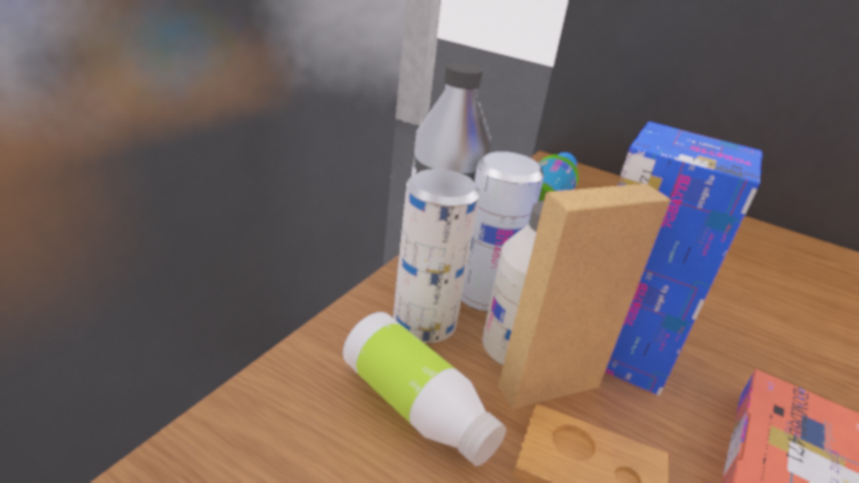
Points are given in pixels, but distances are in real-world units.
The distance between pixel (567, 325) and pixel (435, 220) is 11.4 cm.
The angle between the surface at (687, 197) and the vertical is 0°.
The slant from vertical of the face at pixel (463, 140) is 27°.
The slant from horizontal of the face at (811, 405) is 0°.
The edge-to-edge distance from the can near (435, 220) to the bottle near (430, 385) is 1.6 cm.
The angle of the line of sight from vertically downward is 58°.
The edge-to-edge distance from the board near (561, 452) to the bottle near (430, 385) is 1.4 cm.
